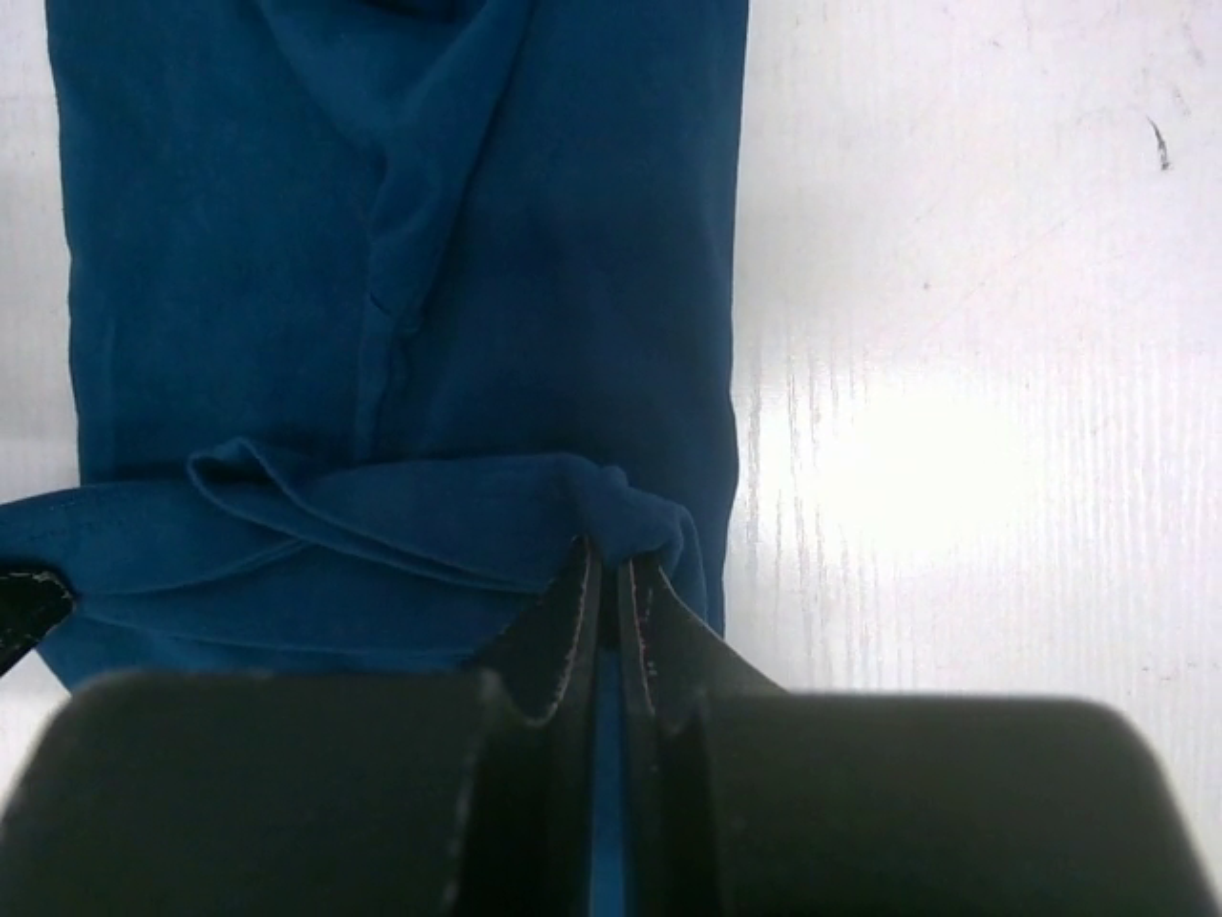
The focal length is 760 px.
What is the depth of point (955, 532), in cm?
23.0
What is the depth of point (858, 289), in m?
0.228
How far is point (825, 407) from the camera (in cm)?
22.9
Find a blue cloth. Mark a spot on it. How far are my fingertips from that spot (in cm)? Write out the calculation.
Where the fingertips would meet: pixel (606, 546), depth ~ 14.9 cm
Blue cloth: pixel (401, 247), depth ~ 21.1 cm
Forward = object depth - fingertip depth = 21.1 - 14.9 = 6.2 cm
Right of the fingertips ~ -5.7 cm
Down from the fingertips ~ -7.5 cm
Distance = sqrt(forward**2 + right**2 + down**2) = sqrt(6.2**2 + (-5.7)**2 + (-7.5)**2) = 11.3 cm
